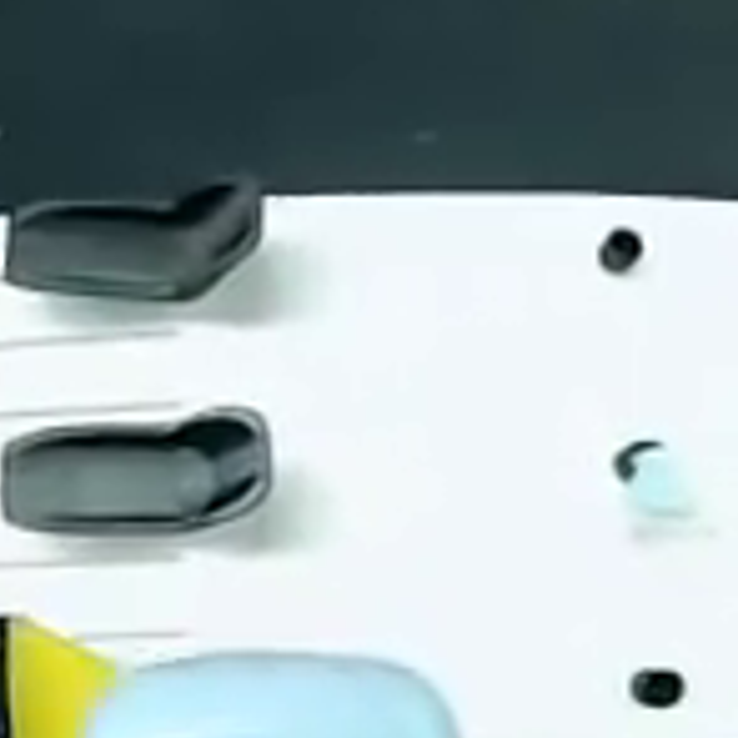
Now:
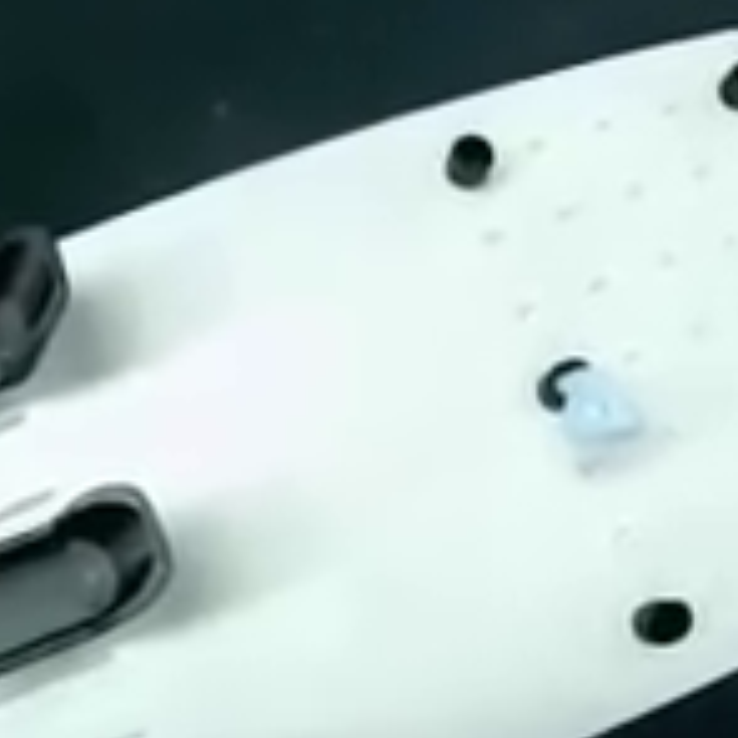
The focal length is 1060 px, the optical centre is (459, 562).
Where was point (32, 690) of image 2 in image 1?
[105, 561]
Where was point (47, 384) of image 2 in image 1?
[209, 309]
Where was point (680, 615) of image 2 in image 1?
[673, 687]
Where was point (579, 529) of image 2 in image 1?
[614, 585]
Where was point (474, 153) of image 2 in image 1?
[626, 244]
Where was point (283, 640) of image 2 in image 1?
[334, 590]
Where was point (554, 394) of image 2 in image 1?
[628, 464]
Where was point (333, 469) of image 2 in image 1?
[423, 466]
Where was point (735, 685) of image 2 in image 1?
out of view
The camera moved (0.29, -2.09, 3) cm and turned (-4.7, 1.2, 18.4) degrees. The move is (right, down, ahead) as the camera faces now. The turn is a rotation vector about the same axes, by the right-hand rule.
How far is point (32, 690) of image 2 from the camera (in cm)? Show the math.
In image 1: (105, 561)
Lens distortion: too large to triangulate
Depth: about 23.2 cm
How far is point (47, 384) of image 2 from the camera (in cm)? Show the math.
In image 1: (209, 309)
Lens distortion: too large to triangulate
Depth: about 23.5 cm
